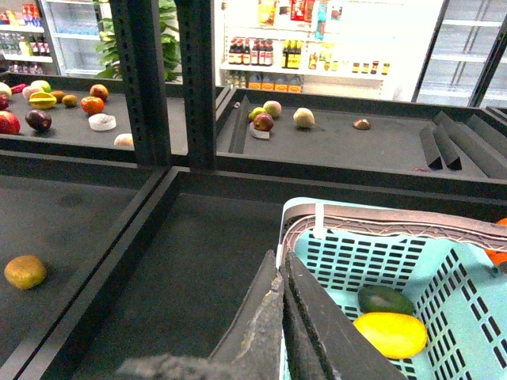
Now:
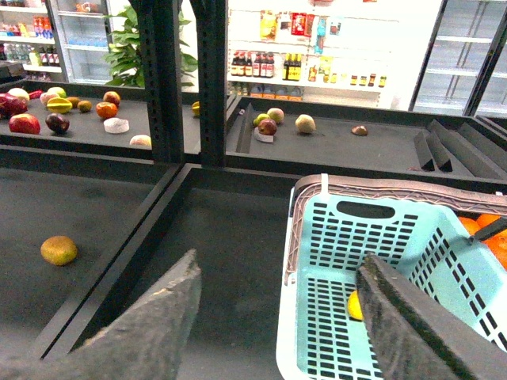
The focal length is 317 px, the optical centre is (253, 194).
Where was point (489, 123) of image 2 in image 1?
[500, 114]
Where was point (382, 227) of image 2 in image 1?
[387, 246]
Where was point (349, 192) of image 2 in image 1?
[350, 227]
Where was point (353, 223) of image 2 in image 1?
[355, 242]
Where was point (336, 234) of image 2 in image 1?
[335, 253]
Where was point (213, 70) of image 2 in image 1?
[198, 64]
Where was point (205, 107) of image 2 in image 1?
[191, 105]
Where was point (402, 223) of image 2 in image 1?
[410, 242]
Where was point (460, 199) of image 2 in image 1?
[490, 236]
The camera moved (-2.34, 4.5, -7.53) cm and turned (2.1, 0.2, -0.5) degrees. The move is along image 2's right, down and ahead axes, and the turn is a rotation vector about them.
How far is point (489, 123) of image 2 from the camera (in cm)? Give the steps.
Same point in image 1: (500, 114)
Lens distortion: small
Without the rotation = (500, 114) rotated by (-2.1, -0.2, 0.5) degrees = (497, 129)
Shift in x = 497 - 489 = 8 px, too small to triangulate
Estimated depth ≈ 131.7 cm
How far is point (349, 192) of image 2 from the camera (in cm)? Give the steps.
Same point in image 1: (350, 227)
Lens distortion: small
Without the rotation = (350, 227) rotated by (-2.1, -0.2, 0.5) degrees = (349, 240)
Shift in y = 240 - 192 = 48 px
Pixels from centre = 240 - 194 = 46 px
Depth = (focal length × move down - pixels from centre × move ahead) / shift = (317 × 4.5 - 46 × (-7.53)) / 48 = (1426.5 - (-346.38)) / 48 = 1772.88 / 48 = 36.9 cm
